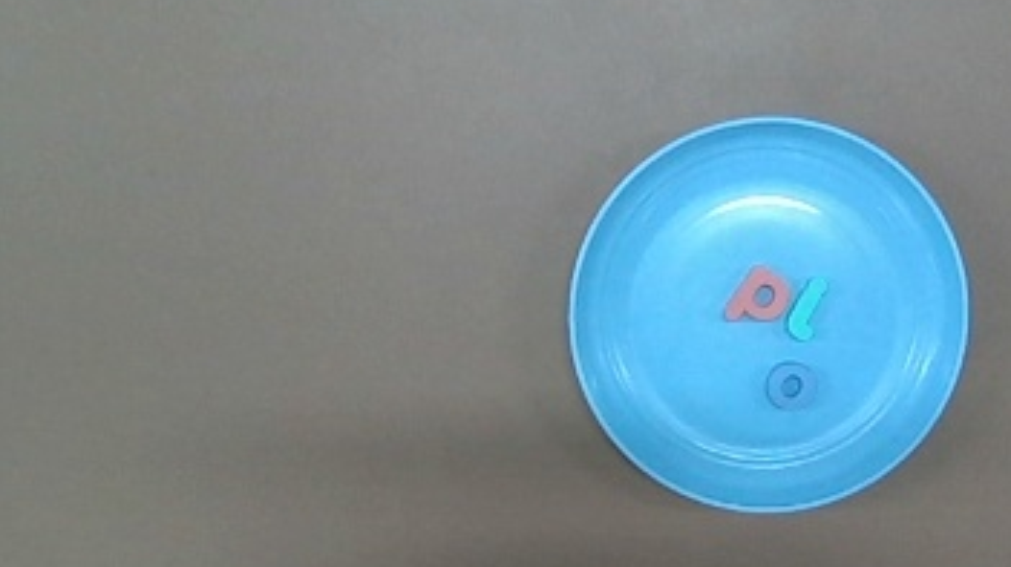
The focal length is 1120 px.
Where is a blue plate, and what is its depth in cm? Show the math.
Pixel: (770, 277)
Endpoints: (571, 315), (966, 315)
Size in the image = 966 - 571 = 395 px
Physical size ≈ 19.5 cm
Distance from the camera = focal length × physical size / size in the image = 1120 × 19.5 / 395 = 55.3 cm
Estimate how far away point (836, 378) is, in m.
0.57
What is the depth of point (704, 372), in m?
0.57
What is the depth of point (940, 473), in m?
0.59
